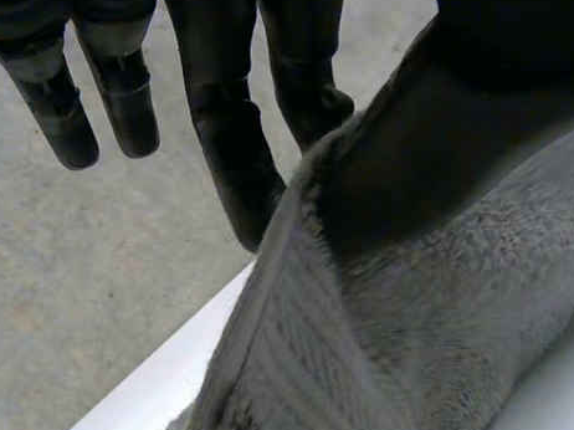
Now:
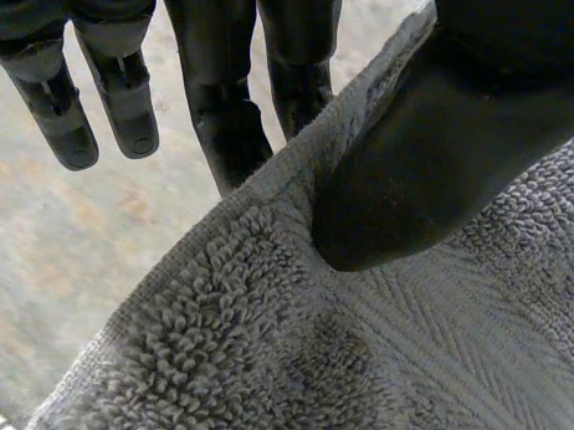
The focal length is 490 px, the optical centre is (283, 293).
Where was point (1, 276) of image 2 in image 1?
out of view
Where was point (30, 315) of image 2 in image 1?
out of view
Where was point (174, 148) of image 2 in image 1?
out of view
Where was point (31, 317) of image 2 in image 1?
out of view
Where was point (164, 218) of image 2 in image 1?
out of view
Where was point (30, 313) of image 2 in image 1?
out of view
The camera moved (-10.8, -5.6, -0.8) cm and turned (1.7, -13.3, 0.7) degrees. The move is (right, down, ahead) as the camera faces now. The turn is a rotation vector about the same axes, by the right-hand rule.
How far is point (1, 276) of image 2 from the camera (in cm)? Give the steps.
Same point in image 1: out of view, so can't triangulate
Depth by eye: about 64.3 cm
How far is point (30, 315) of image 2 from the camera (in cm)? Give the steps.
Same point in image 1: out of view, so can't triangulate
Depth by eye: about 65.0 cm
